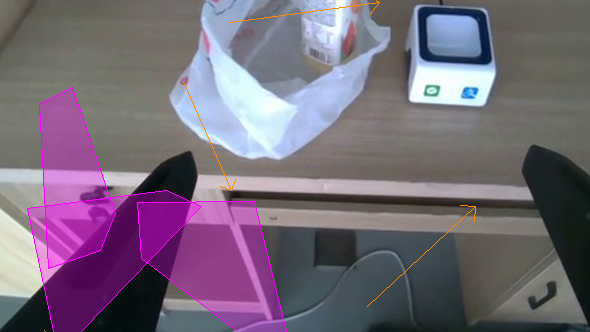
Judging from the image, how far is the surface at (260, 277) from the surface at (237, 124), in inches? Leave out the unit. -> 18.4
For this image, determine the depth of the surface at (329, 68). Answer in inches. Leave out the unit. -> 21.6
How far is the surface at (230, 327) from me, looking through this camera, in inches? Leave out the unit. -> 41.8
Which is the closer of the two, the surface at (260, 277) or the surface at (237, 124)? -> surface at (237, 124)
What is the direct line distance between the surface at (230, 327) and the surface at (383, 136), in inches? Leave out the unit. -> 30.1
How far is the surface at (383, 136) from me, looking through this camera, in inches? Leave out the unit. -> 19.5
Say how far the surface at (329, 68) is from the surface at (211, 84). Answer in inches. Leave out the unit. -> 6.2
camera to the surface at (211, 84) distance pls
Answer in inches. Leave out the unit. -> 18.7
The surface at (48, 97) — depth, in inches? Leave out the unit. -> 21.5
